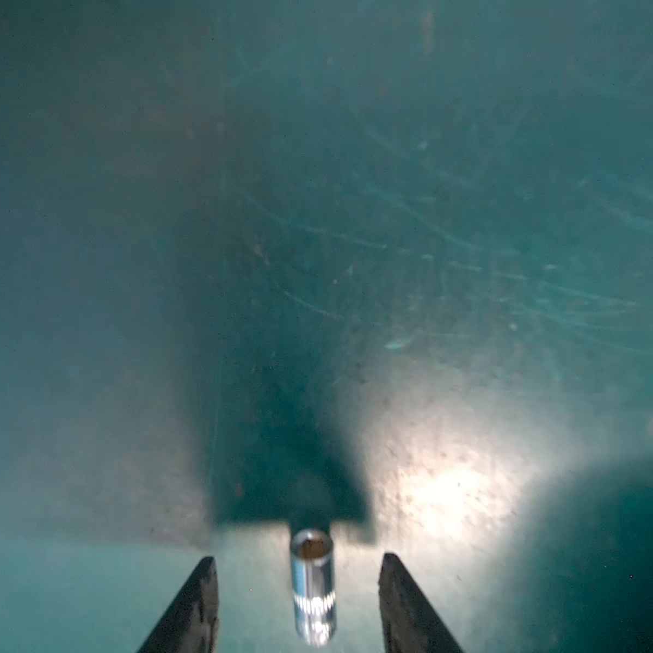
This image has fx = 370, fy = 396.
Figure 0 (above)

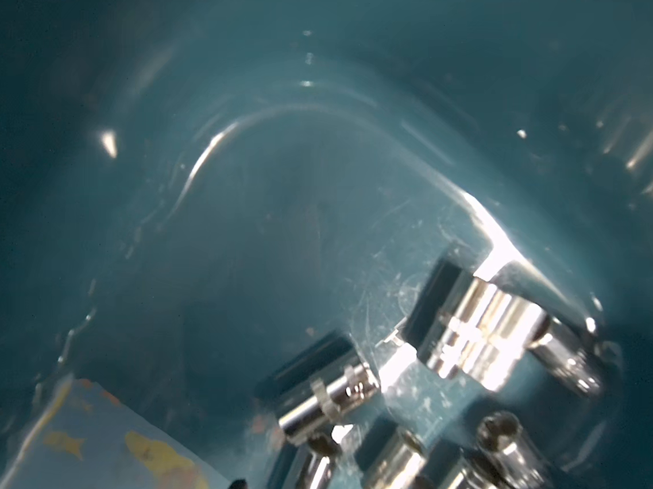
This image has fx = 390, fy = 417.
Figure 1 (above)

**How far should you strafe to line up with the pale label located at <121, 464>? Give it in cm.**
left: 5.8 cm

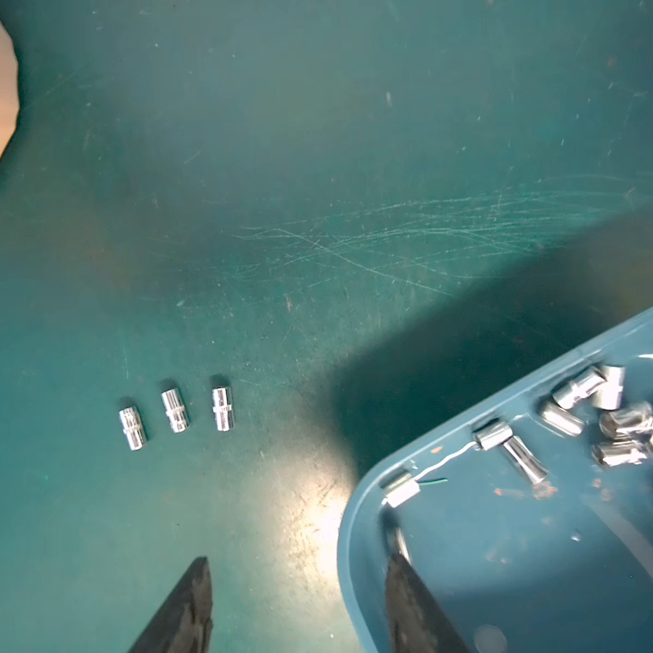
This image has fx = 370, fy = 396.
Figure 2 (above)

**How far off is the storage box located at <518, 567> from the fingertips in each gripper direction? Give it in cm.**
right: 13.3 cm, down: 12.7 cm, forward: 7.8 cm

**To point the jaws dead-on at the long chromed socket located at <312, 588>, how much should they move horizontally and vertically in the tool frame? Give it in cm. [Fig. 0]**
right: 0.3 cm, down: 1.0 cm

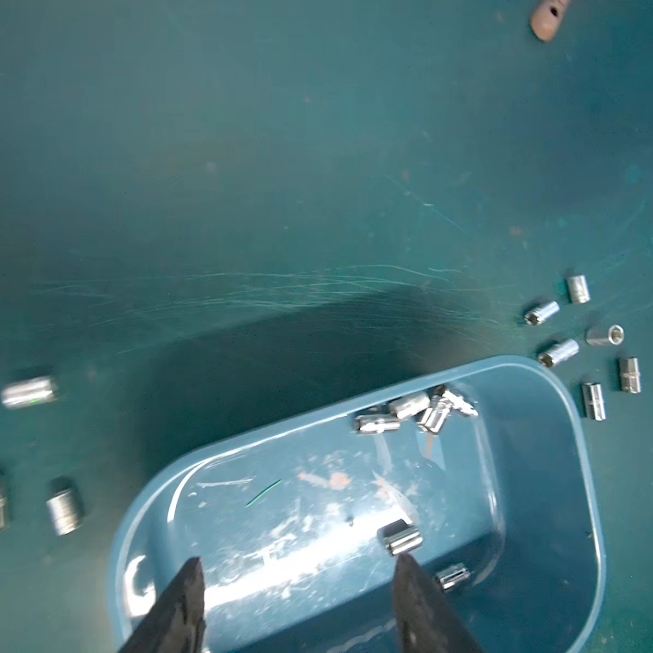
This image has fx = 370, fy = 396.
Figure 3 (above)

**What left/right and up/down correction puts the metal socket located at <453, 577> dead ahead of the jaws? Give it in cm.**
right: 10.2 cm, down: 15.3 cm

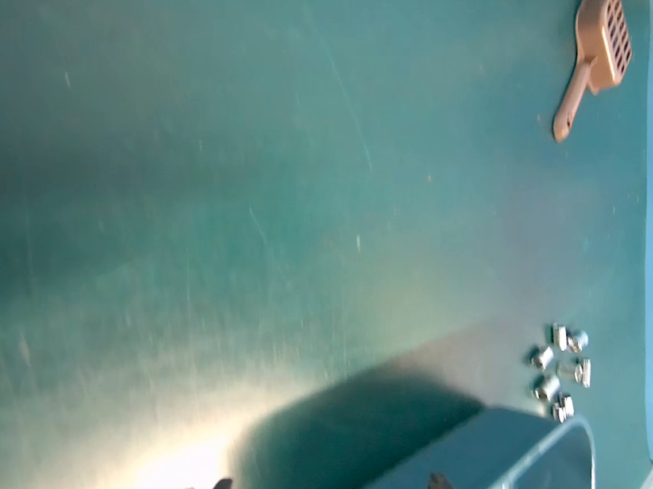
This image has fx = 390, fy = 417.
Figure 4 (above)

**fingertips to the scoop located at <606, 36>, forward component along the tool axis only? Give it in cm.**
about 35.2 cm

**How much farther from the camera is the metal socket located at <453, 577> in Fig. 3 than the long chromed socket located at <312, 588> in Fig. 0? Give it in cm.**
14.7 cm

